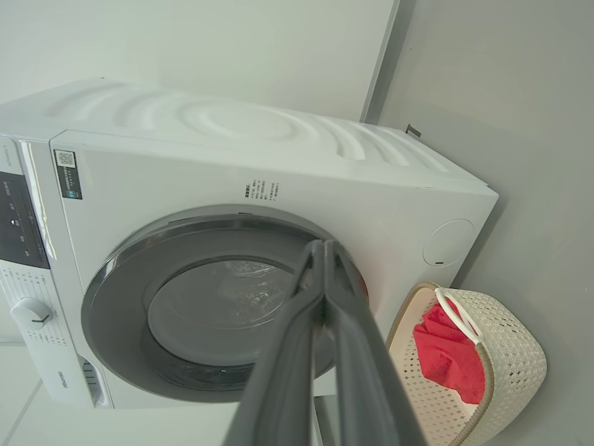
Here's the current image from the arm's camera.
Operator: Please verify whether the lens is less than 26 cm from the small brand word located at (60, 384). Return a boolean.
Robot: false
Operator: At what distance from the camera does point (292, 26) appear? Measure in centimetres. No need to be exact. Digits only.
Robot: 80
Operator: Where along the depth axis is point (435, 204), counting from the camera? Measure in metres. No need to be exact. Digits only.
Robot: 0.45
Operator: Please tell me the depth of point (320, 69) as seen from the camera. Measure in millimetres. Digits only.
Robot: 870
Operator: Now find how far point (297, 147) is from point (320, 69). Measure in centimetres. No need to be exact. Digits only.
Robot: 54
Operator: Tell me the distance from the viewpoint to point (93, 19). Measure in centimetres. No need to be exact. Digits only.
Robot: 74
